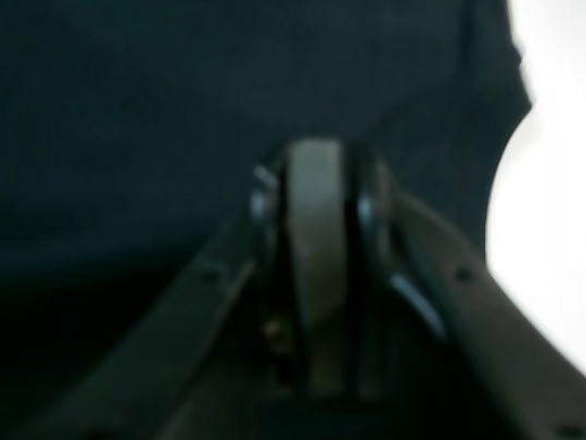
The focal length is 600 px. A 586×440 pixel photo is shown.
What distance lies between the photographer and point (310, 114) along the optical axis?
0.864 feet

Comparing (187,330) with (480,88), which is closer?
(187,330)

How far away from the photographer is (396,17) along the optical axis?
285 mm

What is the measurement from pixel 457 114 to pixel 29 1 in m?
0.20

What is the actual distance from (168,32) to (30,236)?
0.11 metres

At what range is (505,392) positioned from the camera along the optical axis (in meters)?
0.06

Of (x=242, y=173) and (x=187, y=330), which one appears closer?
(x=187, y=330)

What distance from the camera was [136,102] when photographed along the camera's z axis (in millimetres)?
260

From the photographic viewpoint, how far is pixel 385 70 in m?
0.27

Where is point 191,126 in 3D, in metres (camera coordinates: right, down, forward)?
(-0.042, -0.040, 0.258)

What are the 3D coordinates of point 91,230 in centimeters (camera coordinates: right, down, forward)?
(-7.2, 0.4, 22.3)

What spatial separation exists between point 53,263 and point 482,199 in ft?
0.57

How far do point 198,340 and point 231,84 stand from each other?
0.21 meters

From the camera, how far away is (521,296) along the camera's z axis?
243 mm

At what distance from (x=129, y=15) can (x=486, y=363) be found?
254 mm

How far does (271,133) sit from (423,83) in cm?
7.6

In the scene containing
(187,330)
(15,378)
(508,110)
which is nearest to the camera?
(187,330)

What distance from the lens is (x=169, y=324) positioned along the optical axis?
76mm

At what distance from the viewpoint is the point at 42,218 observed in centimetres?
22.7

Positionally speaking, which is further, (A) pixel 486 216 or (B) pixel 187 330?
(A) pixel 486 216

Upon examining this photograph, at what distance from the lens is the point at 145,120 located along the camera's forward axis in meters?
0.26

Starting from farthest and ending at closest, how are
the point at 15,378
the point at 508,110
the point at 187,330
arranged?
the point at 508,110
the point at 15,378
the point at 187,330

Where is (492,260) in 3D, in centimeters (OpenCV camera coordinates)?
(8.5, 1.7, 24.7)
